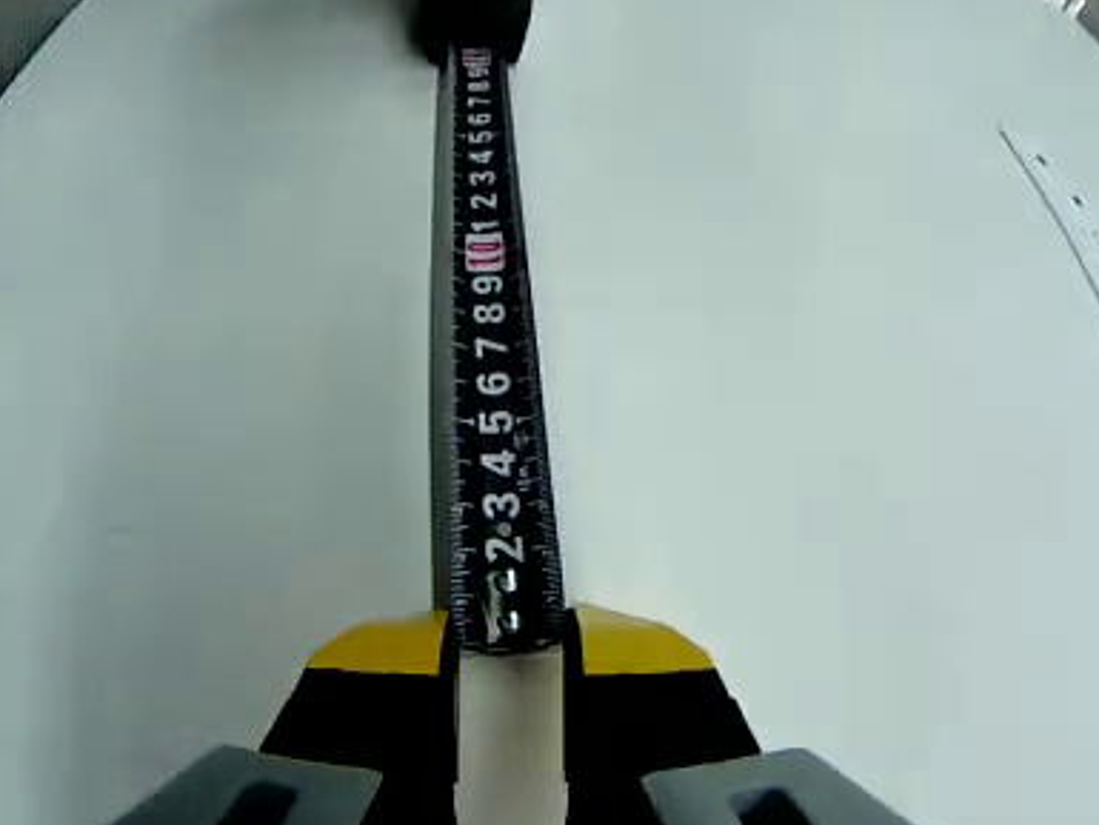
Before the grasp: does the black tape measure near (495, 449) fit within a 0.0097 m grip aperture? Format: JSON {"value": false}
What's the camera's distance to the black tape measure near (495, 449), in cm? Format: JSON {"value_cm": 13}
